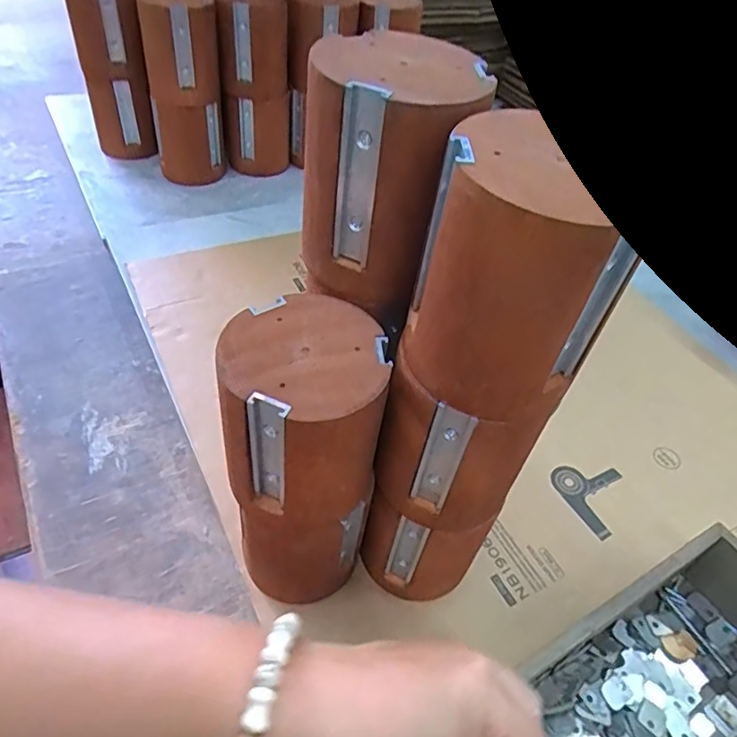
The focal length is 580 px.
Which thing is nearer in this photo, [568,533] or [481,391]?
[481,391]

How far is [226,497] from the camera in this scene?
42.4cm

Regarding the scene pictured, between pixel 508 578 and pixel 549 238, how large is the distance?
0.30 m

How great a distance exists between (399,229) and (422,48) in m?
0.08

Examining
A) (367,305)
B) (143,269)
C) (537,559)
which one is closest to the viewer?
(367,305)

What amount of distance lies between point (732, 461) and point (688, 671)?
207 mm

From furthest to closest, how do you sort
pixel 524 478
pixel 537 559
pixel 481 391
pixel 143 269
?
pixel 143 269
pixel 524 478
pixel 537 559
pixel 481 391

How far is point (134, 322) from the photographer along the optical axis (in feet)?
1.82

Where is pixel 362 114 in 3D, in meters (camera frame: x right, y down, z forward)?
(-0.002, -0.102, 0.231)

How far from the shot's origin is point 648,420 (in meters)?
0.52

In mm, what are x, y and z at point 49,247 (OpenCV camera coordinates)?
(-350, -133, 633)

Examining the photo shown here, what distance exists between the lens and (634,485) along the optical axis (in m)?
0.47

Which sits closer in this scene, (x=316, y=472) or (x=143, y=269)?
(x=316, y=472)

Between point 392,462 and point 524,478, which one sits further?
point 524,478

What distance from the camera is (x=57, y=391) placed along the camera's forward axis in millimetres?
489

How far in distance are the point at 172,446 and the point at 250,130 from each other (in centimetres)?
46.4

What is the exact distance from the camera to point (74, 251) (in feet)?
2.10

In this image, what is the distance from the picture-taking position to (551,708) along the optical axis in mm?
323

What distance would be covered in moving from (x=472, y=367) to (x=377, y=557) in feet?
0.62

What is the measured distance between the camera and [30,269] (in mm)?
604

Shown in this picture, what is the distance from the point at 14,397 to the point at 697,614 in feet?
1.78

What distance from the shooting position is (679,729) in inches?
13.35

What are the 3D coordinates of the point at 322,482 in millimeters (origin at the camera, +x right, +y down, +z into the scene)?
(-22, 53, 269)
